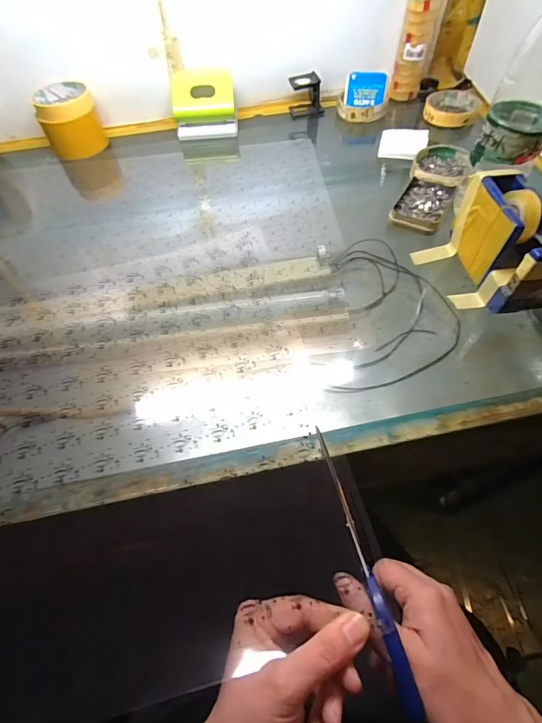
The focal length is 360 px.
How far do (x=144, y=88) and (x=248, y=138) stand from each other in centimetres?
19.5

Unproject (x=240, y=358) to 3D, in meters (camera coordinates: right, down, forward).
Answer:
(-0.030, -0.003, 0.350)

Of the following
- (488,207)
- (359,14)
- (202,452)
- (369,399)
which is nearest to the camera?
(202,452)

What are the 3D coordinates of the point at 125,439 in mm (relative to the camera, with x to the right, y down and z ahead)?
(-128, 68, 317)

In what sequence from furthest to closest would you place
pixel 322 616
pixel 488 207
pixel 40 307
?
pixel 40 307 > pixel 488 207 > pixel 322 616

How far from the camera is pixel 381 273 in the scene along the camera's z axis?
0.622 m

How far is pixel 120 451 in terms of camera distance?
31.1cm

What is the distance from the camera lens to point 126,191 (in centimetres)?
52.9

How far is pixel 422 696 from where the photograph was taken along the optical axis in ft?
0.695

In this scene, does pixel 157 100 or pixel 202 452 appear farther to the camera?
pixel 157 100

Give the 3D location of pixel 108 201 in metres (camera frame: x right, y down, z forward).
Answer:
(-0.234, -0.230, 0.519)

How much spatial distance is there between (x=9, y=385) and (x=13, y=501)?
0.116 metres

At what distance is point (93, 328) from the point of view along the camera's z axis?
1.275ft

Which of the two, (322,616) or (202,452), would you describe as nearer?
(322,616)

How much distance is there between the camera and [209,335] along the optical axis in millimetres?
375

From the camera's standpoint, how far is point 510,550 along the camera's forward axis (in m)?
0.948

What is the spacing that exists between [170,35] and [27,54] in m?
0.218

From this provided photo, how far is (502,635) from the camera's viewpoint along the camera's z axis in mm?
852

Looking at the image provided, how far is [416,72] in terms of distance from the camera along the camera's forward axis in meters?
0.609

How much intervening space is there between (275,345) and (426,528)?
3.112 ft

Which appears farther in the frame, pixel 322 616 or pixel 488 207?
pixel 488 207

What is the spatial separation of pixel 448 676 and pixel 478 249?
1.203ft

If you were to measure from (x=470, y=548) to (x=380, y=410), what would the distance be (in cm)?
75.6
